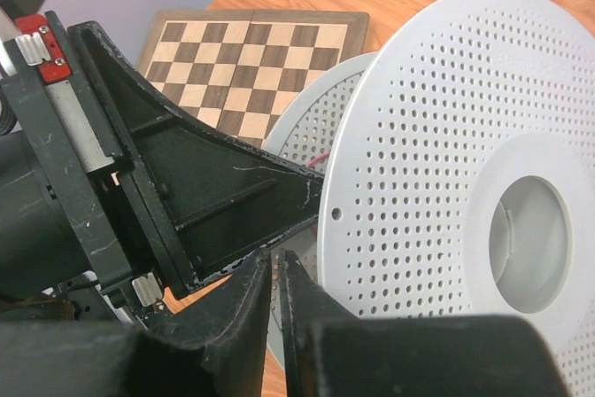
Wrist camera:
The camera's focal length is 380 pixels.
The arm's lateral step to align the jaws with the perforated flange at (490, 106) is 8 cm to the right.
Along the tool axis, the perforated flange at (490, 106) sits beyond the tool tip by 3 cm.
